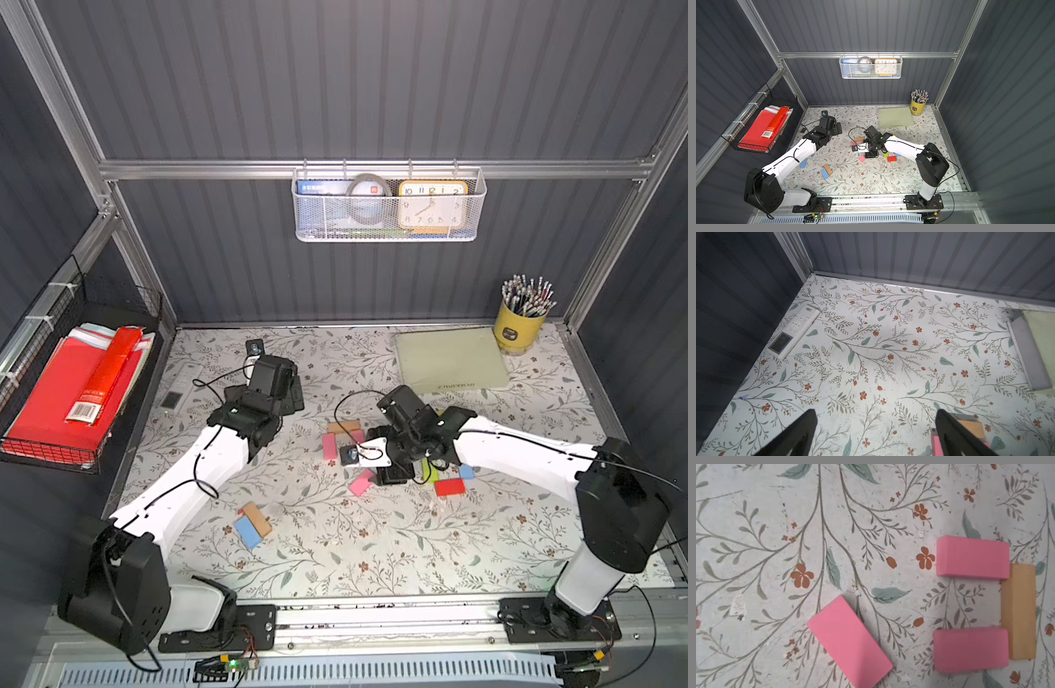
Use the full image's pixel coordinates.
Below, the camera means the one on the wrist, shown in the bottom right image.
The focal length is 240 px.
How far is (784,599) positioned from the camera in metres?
0.172

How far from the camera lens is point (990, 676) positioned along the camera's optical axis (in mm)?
206

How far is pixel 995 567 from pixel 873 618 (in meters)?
0.107

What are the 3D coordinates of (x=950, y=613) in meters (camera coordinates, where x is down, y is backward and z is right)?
(0.029, -0.200, 0.063)

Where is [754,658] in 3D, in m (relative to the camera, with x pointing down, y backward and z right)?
(0.051, -0.165, -0.080)

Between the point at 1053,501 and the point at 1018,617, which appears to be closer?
the point at 1018,617

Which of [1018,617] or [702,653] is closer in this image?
[702,653]

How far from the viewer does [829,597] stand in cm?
17.9

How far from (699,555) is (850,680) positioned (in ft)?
0.404

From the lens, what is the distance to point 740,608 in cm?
16.5

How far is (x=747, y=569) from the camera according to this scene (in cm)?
16.8

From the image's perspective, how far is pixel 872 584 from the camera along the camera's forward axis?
187 millimetres

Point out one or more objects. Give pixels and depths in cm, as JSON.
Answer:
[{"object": "tan block", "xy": [1017, 611], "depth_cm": 19.9}]

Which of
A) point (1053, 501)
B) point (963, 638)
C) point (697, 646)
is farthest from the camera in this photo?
point (1053, 501)

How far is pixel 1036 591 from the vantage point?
222mm

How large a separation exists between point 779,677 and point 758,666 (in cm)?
1.6

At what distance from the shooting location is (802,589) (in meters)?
0.175
